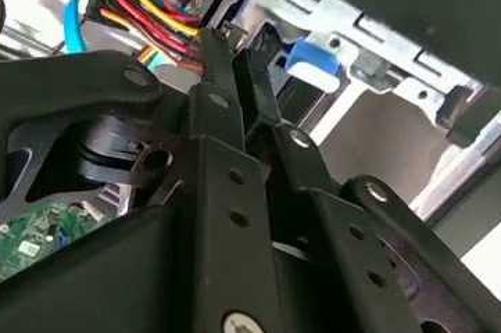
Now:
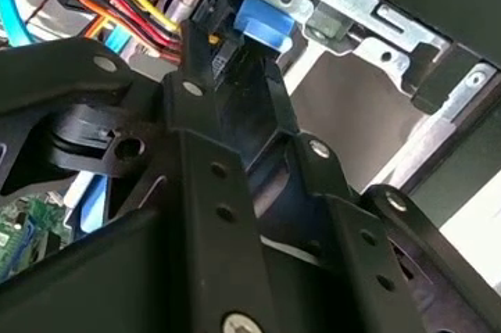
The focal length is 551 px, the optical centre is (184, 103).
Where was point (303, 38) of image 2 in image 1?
[346, 78]
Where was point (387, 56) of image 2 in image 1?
[424, 94]
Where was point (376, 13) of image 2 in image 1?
[417, 59]
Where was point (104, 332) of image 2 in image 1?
on the gripper
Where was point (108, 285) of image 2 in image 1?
on the gripper
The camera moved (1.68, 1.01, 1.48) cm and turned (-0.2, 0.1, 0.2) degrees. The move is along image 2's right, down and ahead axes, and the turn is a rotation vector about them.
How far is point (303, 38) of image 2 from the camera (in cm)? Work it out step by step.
In image 1: (346, 78)
Lens distortion: small
Without the rotation = (346, 78) rotated by (0.2, -0.1, -0.2) degrees = (345, 76)
Parallax in x = 345 - 303 = 42 px
Pixels from centre = 345 - 184 = 161 px
Depth = (focal length * move right - pixels from centre * move ahead) / parallax = (551 * 1.68 - 161 * 1.48) / 42 = (925.68 - 238.28) / 42 = 687.4 / 42 = 16.4 cm
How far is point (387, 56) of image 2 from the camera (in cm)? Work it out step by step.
In image 1: (424, 94)
Lens distortion: small
Without the rotation = (424, 94) rotated by (0.2, -0.1, -0.2) degrees = (423, 91)
Parallax in x = 423 - 387 = 36 px
Pixels from centre = 423 - 184 = 239 px
Depth = (focal length * move right - pixels from centre * move ahead) / parallax = (551 * 1.68 - 239 * 1.48) / 36 = (925.68 - 353.72) / 36 = 571.96 / 36 = 15.9 cm
